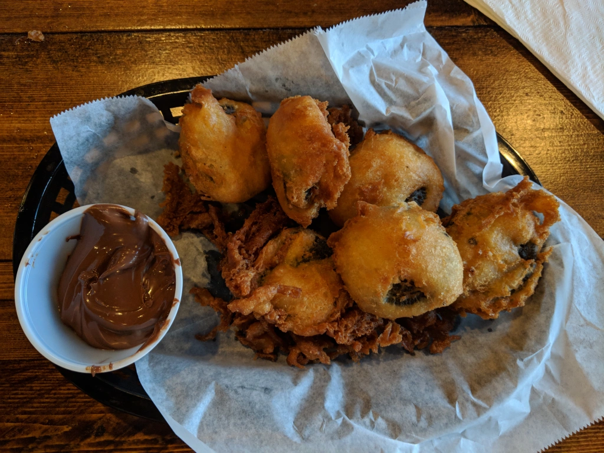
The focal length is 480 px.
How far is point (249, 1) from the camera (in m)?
0.269
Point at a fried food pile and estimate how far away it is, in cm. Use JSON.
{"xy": [345, 242], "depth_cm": 20.8}
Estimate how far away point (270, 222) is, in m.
0.228
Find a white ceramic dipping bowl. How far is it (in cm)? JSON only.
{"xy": [47, 301], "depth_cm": 19.7}
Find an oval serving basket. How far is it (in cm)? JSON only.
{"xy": [63, 199], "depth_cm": 23.3}
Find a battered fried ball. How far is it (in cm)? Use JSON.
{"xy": [502, 247], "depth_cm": 21.5}
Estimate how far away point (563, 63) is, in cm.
27.8
